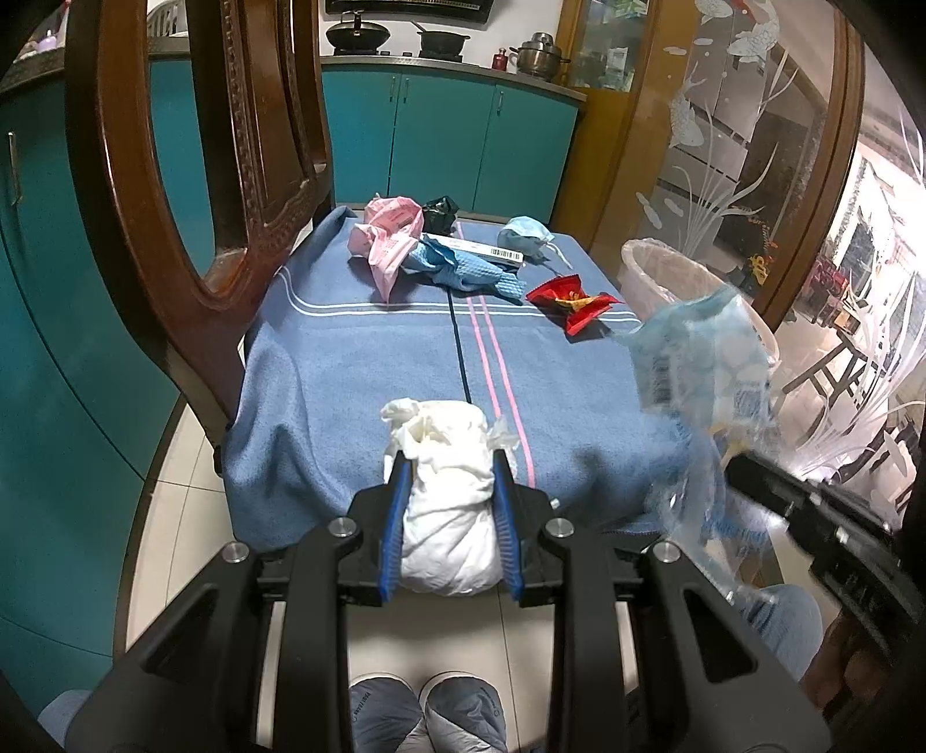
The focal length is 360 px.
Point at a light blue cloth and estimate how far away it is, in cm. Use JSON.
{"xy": [461, 270], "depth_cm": 35.3}
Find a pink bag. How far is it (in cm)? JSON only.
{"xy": [387, 236], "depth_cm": 33.5}
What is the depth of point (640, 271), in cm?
37.9
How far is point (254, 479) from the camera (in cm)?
19.3
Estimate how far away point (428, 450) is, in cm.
10.6
